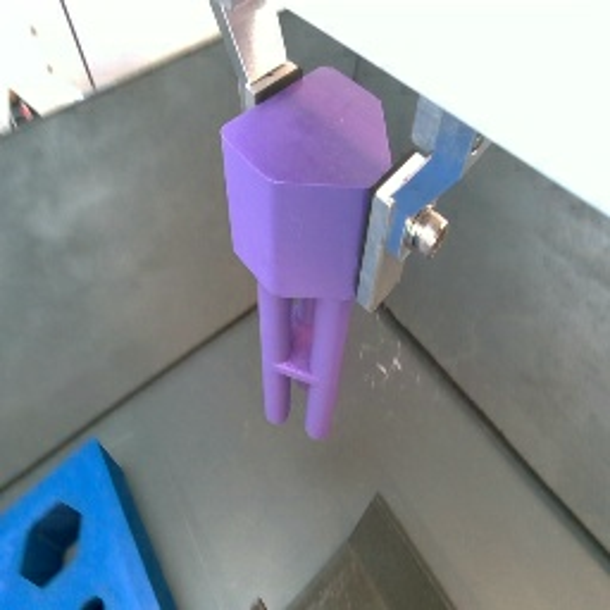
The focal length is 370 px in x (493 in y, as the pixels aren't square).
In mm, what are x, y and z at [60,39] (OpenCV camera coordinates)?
(-497, -423, 775)

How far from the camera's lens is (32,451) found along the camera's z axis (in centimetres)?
34.0

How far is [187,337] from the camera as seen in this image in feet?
1.28

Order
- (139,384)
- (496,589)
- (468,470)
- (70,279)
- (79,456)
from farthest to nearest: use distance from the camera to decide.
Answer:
(139,384) → (70,279) → (468,470) → (79,456) → (496,589)

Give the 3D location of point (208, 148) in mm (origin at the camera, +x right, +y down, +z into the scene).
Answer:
(-94, -125, 392)

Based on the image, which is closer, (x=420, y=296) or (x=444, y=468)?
(x=444, y=468)

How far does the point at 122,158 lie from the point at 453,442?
369mm

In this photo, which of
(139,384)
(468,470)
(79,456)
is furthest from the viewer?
(139,384)

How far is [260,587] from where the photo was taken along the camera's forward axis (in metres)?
0.28

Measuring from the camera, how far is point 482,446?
326 mm

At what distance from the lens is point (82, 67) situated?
79.1 centimetres

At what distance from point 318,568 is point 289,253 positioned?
8.73 inches

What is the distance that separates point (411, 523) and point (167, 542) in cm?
19.9

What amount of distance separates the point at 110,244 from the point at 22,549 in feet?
0.66

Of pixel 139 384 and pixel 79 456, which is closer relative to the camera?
pixel 79 456

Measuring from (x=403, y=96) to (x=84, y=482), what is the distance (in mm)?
405

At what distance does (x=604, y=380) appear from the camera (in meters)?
0.28

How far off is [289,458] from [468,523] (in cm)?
15.1

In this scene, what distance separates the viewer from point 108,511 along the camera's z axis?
27.2 centimetres

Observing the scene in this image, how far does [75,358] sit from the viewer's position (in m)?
0.35

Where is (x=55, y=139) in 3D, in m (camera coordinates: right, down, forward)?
(-0.223, -0.117, 0.341)

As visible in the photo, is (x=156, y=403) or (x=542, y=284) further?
(x=156, y=403)

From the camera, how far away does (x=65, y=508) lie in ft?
0.93
